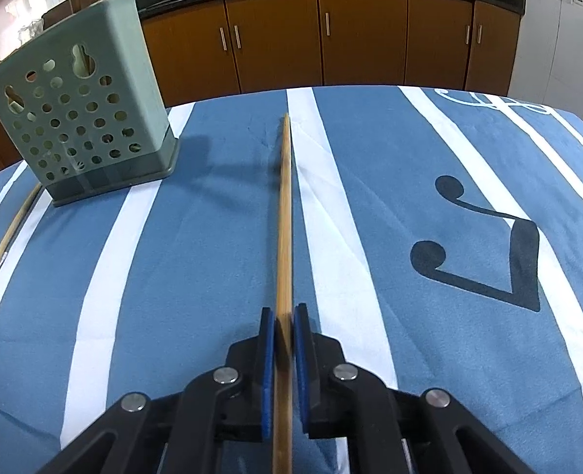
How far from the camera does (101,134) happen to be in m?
0.17

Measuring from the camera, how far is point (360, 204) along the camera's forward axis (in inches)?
6.97

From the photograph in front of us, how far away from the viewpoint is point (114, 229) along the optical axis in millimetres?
180

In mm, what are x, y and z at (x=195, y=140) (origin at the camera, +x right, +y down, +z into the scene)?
(-84, -85, 245)

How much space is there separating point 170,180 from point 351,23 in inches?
49.26

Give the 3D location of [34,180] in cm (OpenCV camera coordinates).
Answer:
(-30.5, -7.0, 25.3)

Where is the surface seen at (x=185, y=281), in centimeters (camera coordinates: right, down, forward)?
(-5.5, 2.3, 14.8)

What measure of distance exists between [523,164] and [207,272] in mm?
269

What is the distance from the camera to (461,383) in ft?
0.33

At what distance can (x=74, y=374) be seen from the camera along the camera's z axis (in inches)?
4.41

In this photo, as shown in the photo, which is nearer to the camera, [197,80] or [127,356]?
[127,356]

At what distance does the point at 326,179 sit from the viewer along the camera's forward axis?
0.19 metres

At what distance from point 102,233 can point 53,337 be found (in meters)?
0.08

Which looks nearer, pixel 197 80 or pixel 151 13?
pixel 151 13

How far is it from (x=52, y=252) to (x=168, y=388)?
15.0 centimetres

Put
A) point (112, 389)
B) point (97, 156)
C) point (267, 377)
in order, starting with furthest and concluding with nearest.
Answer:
point (97, 156), point (112, 389), point (267, 377)

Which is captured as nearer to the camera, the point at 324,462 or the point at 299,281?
the point at 324,462

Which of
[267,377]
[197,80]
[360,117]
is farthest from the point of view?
[197,80]

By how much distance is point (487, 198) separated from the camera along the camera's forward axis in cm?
17.5

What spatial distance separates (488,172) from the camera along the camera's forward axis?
0.641ft

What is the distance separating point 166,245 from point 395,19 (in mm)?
1402

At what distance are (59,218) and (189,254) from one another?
0.15 meters

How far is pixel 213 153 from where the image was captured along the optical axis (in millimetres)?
228
